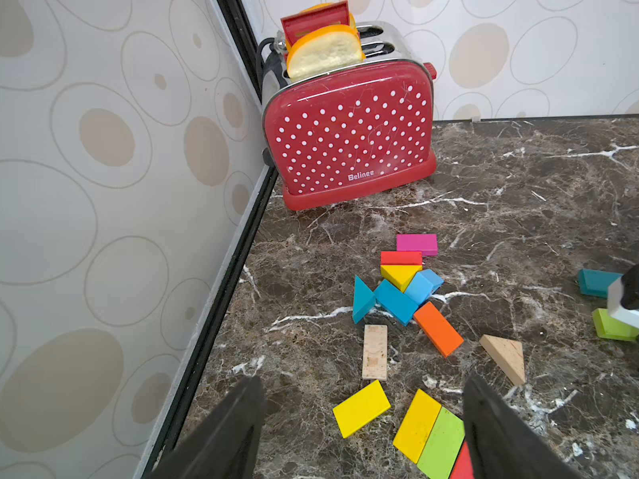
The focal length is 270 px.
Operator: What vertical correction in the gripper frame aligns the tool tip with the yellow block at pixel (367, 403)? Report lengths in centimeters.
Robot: You'd move 20.3 cm down.
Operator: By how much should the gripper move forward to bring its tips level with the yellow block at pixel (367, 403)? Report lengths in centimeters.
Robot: The yellow block at pixel (367, 403): 12.9 cm.
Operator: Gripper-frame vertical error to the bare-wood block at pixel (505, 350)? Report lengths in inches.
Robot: Shift 5.9 in down.
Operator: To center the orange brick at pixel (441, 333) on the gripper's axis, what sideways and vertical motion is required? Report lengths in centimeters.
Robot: Move 10.1 cm right and 15.8 cm down.
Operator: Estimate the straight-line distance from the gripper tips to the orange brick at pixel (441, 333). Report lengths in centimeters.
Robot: I estimate 26.2 cm.
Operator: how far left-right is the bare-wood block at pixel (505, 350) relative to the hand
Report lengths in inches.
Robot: About 6.4 in right.
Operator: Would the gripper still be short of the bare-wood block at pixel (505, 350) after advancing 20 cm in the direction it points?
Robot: No
